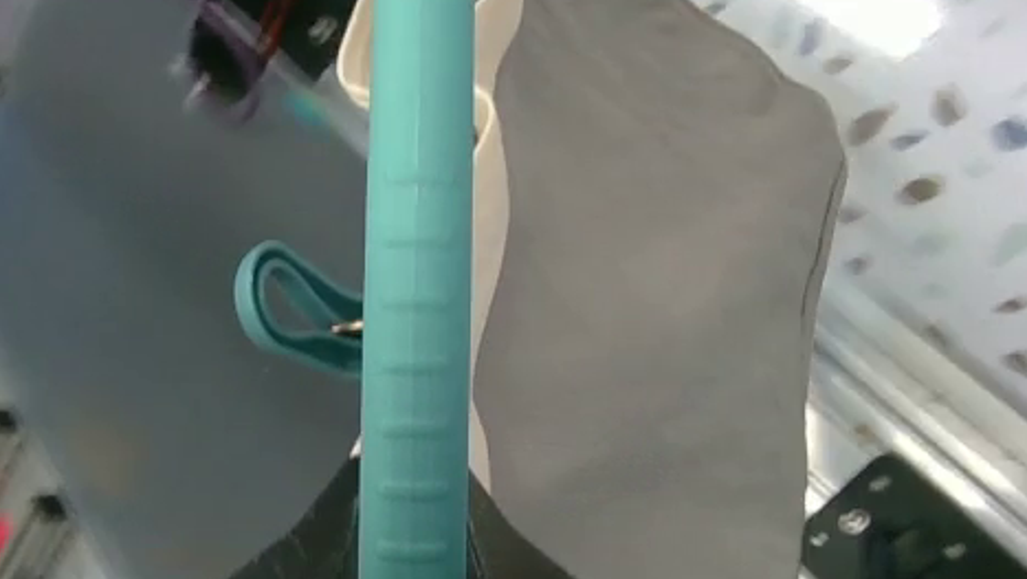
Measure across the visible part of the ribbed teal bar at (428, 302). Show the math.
Actual size ≈ 1.0 cm
Opposite edges: (365, 301), (468, 303)
Size in pixels = √((468 - 365)² + (303 - 301)²) = 103 px
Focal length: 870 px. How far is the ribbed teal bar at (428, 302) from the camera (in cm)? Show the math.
Depth = focal length × actual size / size in pixels = 870 × 1.0 / 103 = 8.4 cm
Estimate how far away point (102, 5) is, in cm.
73.9
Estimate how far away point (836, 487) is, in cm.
40.9
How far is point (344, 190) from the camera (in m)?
0.58
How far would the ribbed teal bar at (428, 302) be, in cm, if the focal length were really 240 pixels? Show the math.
Depth = focal length × actual size / size in pixels = 240 × 1.0 / 103 = 2.3 cm
